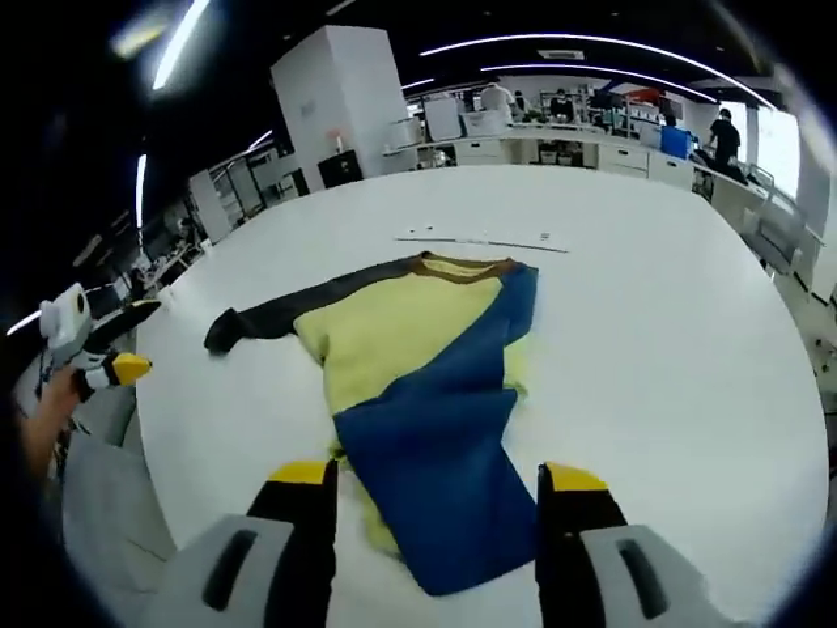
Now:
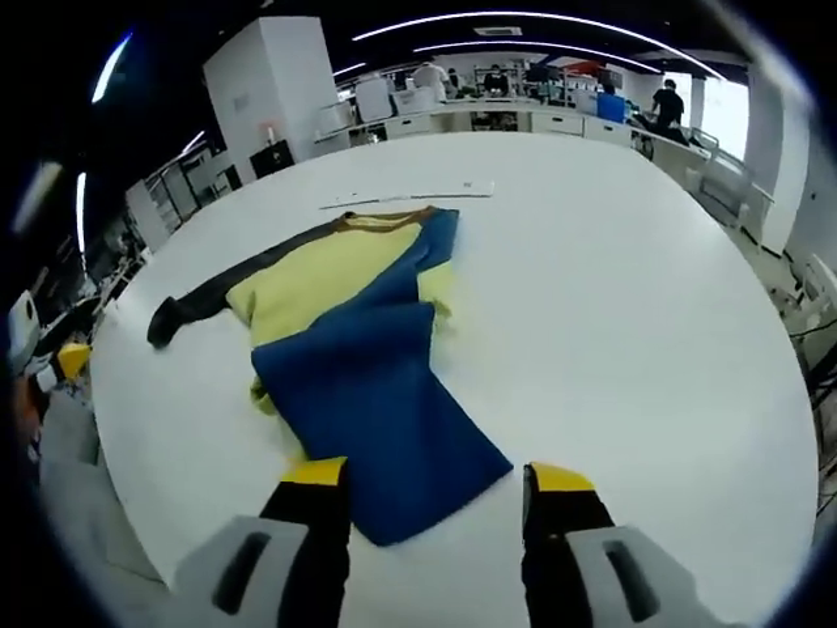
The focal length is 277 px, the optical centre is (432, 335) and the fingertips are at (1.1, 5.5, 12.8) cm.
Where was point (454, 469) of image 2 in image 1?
[509, 541]
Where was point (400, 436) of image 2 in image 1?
[470, 510]
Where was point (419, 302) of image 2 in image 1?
[503, 387]
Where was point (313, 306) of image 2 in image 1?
[391, 364]
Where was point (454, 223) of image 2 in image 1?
[534, 282]
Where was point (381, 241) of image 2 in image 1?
[460, 294]
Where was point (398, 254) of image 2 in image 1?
[478, 313]
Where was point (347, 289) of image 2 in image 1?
[426, 349]
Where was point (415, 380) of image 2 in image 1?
[490, 459]
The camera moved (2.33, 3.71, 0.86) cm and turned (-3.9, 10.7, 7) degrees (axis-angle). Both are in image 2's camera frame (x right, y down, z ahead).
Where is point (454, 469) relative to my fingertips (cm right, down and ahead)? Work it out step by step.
Same point in image 1: (509, 541)
Lens distortion: too large to triangulate
Depth ≈ 13.1 cm
Right of the camera ≈ 1.2 cm
Down from the camera ≈ 6.9 cm
Offset = (right, down, depth) − fingertips = (1.2, 6.9, 13.1) − (1.1, 5.5, 12.8) = (0.1, 1.4, 0.3) cm
If I closed now, would that point be between the fingertips? maybe
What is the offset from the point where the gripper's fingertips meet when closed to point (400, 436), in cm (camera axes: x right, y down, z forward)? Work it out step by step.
Same point in image 1: (470, 510)
Lens distortion: too large to triangulate
Depth ≈ 13.6 cm
Right of the camera ≈ -1.6 cm
Down from the camera ≈ 5.2 cm
Offset = (right, down, depth) − fingertips = (-1.6, 5.2, 13.6) − (1.1, 5.5, 12.8) = (-2.7, -0.3, 0.8) cm
If I closed now, would that point be between the fingertips? maybe
